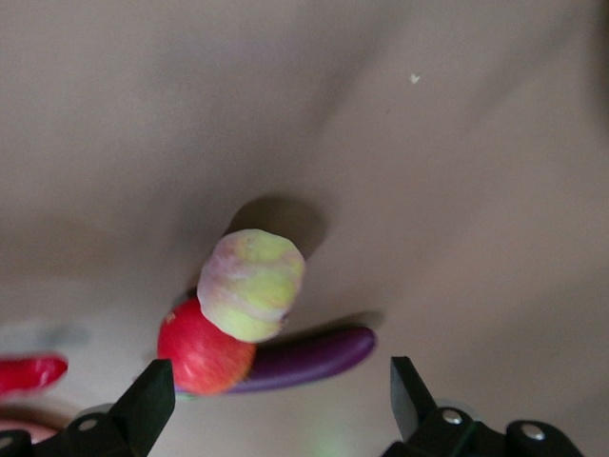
Operator: Checking: how far is point column 79, row 150 from my camera right now, in inches?
Robot: 9.6 inches.
Operator: Now find how far point column 417, row 28 is from point column 354, row 318. [inches]
Robot: 9.5 inches.
Operator: Give an estimate of the distance between point column 133, row 198 and point column 79, row 150. [inches]
Robot: 1.8 inches.
